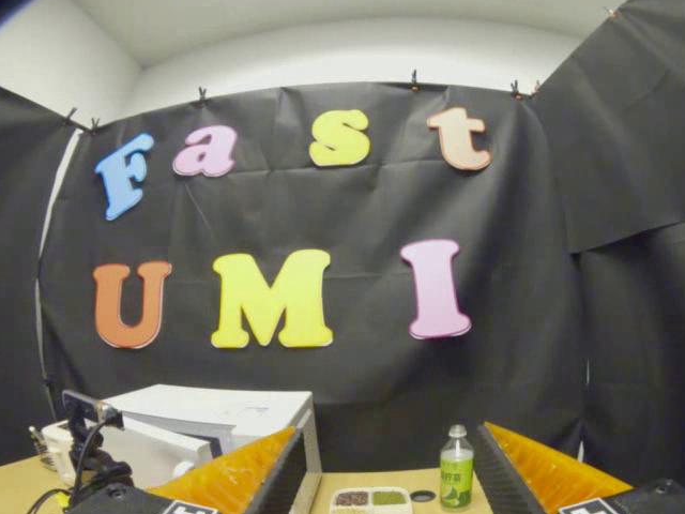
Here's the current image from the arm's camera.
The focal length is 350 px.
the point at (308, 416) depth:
65.6 centimeters
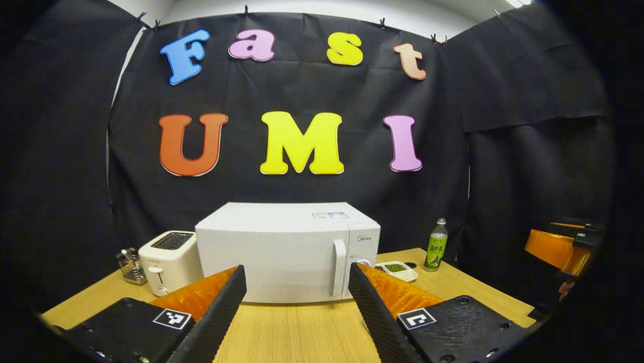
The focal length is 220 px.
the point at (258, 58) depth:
80.0 centimeters
